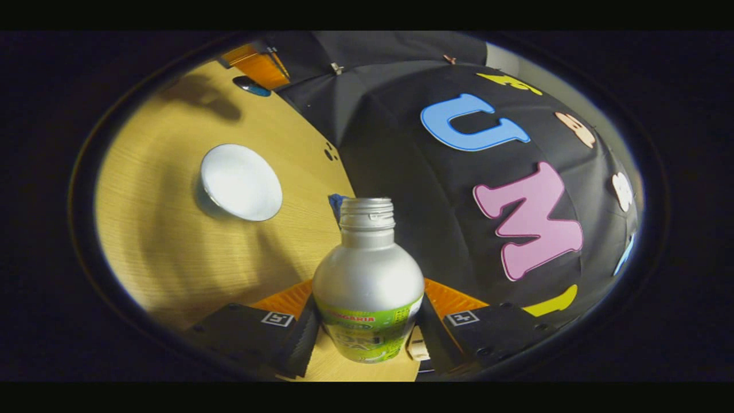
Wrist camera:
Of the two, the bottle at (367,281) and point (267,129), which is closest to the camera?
the bottle at (367,281)
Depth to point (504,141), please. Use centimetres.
39.1 centimetres
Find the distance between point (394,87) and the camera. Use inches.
18.6 inches
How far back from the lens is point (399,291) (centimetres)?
8.0 centimetres
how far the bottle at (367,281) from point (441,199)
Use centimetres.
46.2 centimetres
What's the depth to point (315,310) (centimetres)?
8.8 centimetres
